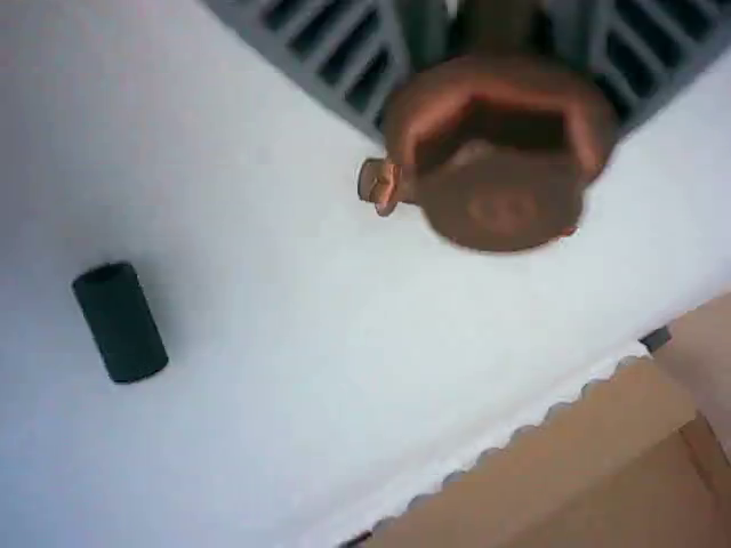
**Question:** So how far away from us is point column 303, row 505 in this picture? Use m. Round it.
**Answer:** 0.32

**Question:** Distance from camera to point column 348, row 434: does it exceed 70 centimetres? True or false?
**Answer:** False

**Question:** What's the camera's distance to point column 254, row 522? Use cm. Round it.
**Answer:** 32

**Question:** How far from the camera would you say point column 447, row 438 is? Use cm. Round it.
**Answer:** 31

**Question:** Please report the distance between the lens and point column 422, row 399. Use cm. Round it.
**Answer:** 33

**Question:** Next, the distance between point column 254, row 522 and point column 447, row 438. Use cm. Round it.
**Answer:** 13

